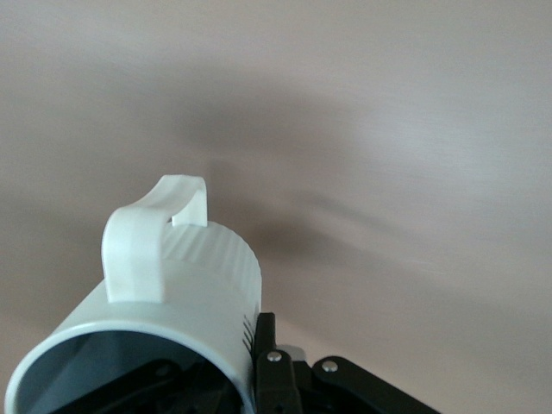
What is the distance between the camera and the cup at [177, 285]?
[A] 181 millimetres [B] 121 millimetres
=> [B] 121 millimetres
how far apart the cup at [177, 285] and point [388, 144]
[A] 106 millimetres [B] 171 millimetres
=> [B] 171 millimetres
Point [160, 333]: more than 67 millimetres from the lens or not?
[A] Yes [B] No
=> [A] Yes
How much distance separates the camera from point [301, 135]?
[A] 237 millimetres [B] 162 millimetres
=> [A] 237 millimetres
What is the depth value of point [388, 144]?
[A] 134 millimetres [B] 228 millimetres
=> [B] 228 millimetres
Work out how far point [197, 126] is from the camera's viewpoint.
[A] 71 millimetres [B] 38 millimetres [C] 132 millimetres [D] 248 millimetres
=> [D] 248 millimetres
Can you tell how far point [111, 166] is from the camera?
[A] 398 millimetres [B] 179 millimetres [C] 267 millimetres [D] 120 millimetres
=> [C] 267 millimetres
How far is point [538, 190] from where the picture was taken?
[A] 134 millimetres [B] 220 millimetres [C] 362 millimetres
=> [B] 220 millimetres
